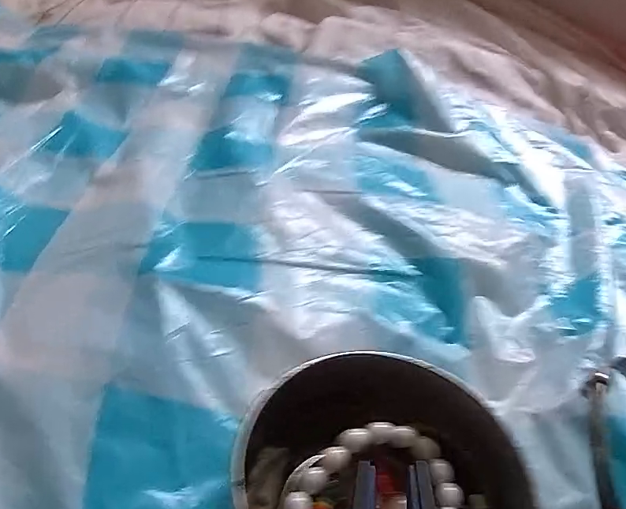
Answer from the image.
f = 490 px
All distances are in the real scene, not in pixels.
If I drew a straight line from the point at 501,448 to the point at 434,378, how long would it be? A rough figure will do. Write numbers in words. Three centimetres
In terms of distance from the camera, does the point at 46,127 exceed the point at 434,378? Yes
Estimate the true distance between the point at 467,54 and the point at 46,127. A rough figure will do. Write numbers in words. Forty-six centimetres
